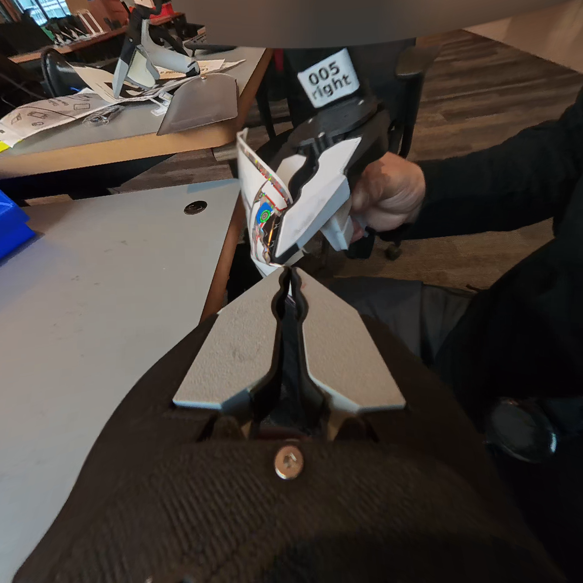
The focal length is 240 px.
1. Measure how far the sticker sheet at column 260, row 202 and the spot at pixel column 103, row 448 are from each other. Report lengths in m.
About 0.130 m.
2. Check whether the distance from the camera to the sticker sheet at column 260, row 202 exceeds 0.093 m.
Yes.
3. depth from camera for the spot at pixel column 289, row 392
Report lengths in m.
About 0.535 m.
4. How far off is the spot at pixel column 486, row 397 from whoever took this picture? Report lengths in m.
About 0.184 m.
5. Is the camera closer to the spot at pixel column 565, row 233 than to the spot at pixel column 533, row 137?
Yes.
